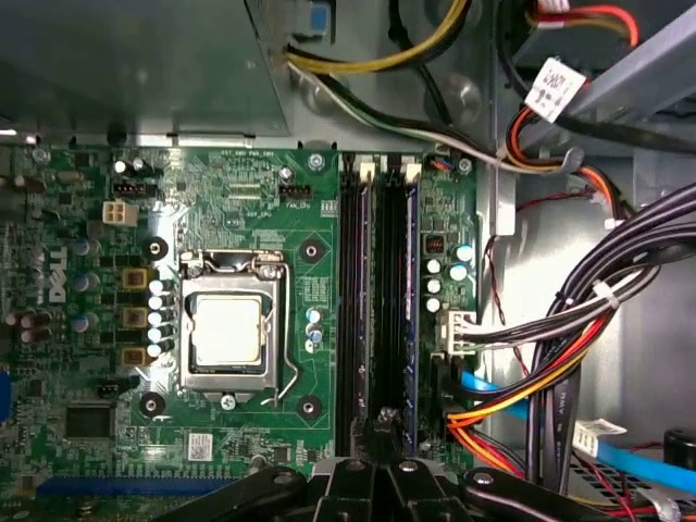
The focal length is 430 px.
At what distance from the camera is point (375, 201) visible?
20.6cm

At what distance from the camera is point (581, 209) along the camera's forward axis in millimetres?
229

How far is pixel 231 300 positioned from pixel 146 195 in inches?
2.58

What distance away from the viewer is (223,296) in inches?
7.94

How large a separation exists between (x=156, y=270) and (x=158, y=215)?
2.6cm

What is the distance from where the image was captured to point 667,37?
106 mm

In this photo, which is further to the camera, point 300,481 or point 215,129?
point 215,129

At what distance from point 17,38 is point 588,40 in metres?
0.223

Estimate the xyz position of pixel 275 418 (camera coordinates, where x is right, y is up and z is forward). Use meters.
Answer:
(-0.034, -0.072, 0.206)

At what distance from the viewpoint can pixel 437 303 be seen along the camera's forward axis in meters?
0.199

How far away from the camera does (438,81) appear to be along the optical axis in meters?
0.223

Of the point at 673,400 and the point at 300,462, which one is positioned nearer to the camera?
the point at 300,462

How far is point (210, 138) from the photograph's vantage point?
214mm

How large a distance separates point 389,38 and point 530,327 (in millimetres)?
161

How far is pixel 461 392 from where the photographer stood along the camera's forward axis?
177 mm

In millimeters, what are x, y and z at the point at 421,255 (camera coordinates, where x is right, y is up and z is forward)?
(35, 6, 204)

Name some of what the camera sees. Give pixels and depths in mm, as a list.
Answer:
- memory sockets [375,305]: 204 mm
- processor socket [231,332]: 201 mm

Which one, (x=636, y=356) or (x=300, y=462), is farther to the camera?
(x=636, y=356)
